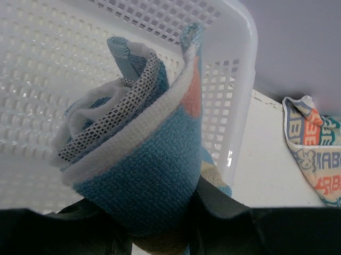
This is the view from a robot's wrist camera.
Quick one: the rolled light blue towel at (139, 176) or point (306, 47), which is farther out from the camera?

point (306, 47)

Which is the closer of the two, point (328, 15) or point (250, 158)?

point (328, 15)

Give me the depth of point (40, 216).

0.039 m

So how far away from us is point (205, 70) in this picture?

0.266 m

